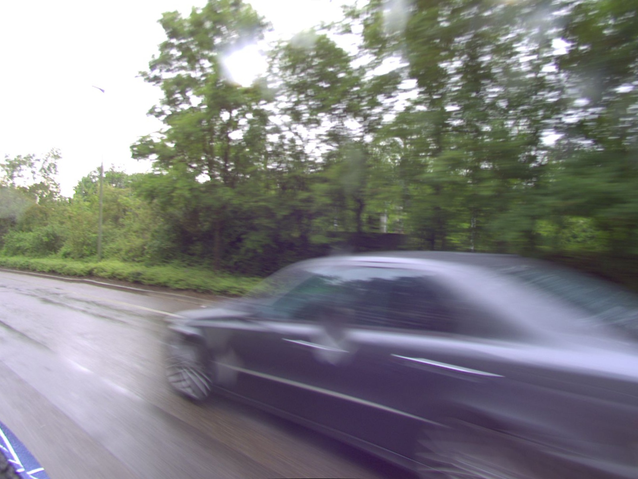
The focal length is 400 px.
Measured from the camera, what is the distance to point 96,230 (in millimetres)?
18929

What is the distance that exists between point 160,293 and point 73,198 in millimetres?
25368

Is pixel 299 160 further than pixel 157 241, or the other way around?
pixel 157 241

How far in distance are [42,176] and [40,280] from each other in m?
16.5

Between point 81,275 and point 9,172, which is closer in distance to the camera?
point 81,275

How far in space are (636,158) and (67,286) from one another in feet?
54.8

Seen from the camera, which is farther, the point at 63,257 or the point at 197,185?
the point at 63,257

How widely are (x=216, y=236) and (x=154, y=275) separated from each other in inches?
111

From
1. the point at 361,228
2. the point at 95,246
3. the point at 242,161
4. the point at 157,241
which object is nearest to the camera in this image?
the point at 361,228

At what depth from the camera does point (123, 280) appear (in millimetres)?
13485

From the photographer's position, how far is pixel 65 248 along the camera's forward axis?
2101cm

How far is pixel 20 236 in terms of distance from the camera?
26877 millimetres

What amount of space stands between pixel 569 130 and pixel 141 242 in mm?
14763

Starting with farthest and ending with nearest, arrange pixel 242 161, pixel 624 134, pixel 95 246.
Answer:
pixel 95 246
pixel 242 161
pixel 624 134

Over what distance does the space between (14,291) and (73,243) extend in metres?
6.21

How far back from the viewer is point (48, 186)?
30.3 m

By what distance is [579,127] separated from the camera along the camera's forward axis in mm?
6424

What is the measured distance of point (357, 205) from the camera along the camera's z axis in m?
11.1

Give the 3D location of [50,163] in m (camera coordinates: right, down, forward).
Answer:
(-21.09, -5.77, 31.18)

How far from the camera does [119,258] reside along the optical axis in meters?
17.3

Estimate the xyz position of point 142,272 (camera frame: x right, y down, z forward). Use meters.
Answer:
(-5.84, 1.04, 13.18)

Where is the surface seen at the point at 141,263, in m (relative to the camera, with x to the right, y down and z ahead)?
(-6.58, 0.86, 14.75)

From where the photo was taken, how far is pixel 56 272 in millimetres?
17842
